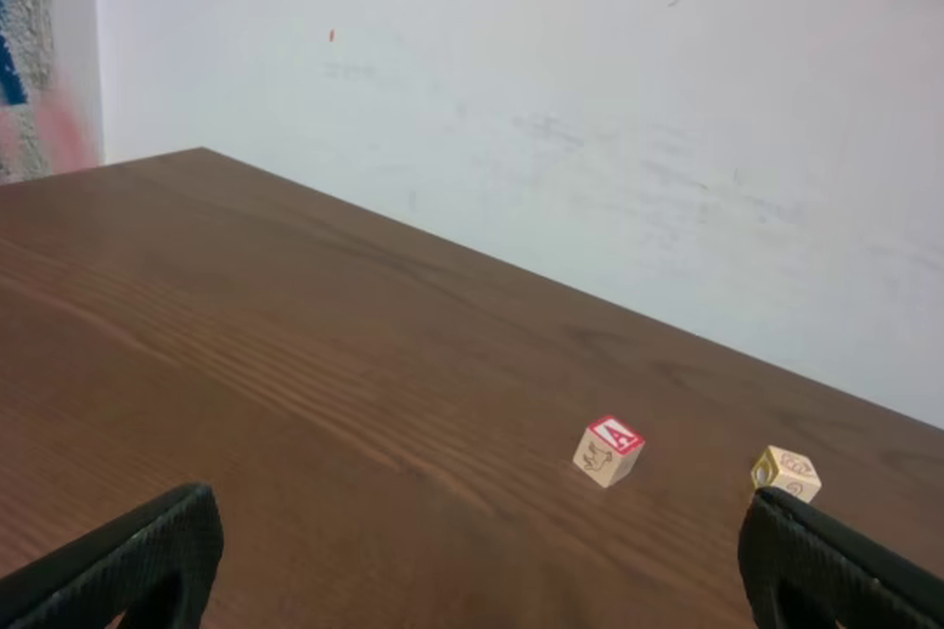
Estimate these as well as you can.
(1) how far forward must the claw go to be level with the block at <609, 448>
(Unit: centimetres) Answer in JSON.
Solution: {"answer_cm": 21.8}
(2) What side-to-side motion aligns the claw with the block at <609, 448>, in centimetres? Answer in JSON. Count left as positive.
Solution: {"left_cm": -8.5}
